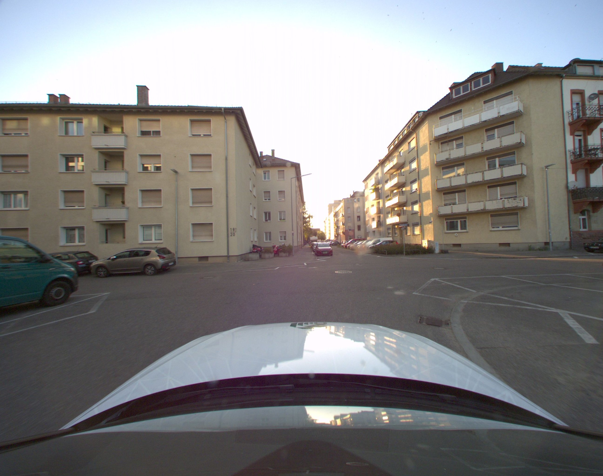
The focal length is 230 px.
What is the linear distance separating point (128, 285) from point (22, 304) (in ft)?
14.9

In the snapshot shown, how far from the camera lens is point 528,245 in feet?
66.7

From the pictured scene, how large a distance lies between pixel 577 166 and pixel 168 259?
3381 centimetres

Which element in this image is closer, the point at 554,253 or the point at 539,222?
the point at 554,253

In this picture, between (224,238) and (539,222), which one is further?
(539,222)

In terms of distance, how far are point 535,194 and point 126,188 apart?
3433 centimetres

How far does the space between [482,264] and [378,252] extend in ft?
41.5

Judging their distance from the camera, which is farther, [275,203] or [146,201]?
[275,203]

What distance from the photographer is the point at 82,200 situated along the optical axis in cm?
1752

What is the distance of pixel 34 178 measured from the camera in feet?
55.8

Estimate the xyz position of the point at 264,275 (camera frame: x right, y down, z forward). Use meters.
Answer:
(-1.98, 1.82, 10.81)

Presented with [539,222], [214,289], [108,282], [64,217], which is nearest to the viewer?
[214,289]

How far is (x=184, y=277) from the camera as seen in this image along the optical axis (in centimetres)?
1213

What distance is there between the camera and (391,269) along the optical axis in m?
11.9

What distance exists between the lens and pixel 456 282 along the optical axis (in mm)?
7740

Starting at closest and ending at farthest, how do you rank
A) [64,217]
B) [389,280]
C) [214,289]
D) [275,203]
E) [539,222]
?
[214,289] → [389,280] → [64,217] → [539,222] → [275,203]

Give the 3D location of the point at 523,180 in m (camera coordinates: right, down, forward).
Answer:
(19.78, -4.99, 20.46)

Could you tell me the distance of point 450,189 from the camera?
2427 centimetres

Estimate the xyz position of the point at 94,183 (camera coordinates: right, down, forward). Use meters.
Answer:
(-15.99, -3.96, 17.07)

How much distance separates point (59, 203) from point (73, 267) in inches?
620

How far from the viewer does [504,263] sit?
12630mm

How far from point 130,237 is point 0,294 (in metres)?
14.1

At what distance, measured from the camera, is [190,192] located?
1792cm
